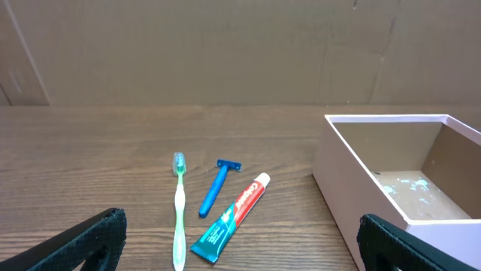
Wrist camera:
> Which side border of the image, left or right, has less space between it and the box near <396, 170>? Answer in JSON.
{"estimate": "right"}
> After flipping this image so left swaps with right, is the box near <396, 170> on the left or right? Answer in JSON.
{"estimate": "left"}
